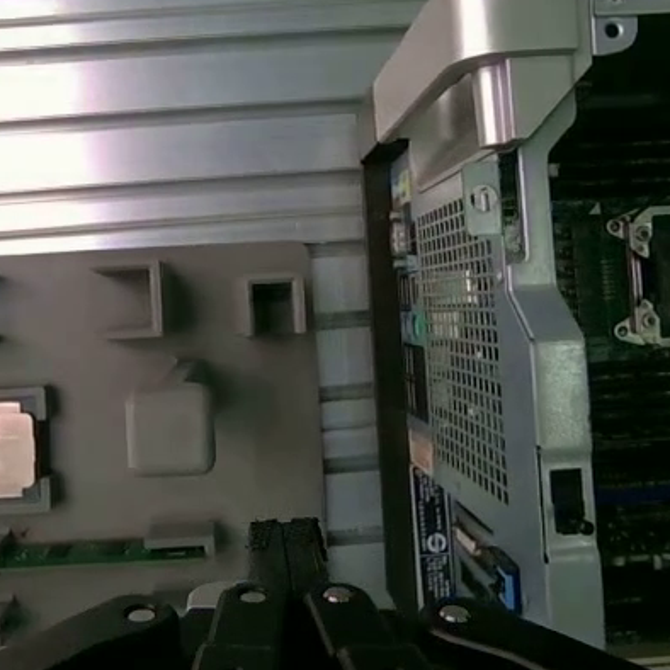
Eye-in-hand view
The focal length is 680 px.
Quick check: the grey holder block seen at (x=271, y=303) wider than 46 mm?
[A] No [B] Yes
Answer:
[A] No
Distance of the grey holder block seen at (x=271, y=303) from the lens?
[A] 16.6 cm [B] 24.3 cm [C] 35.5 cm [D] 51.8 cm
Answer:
[C] 35.5 cm
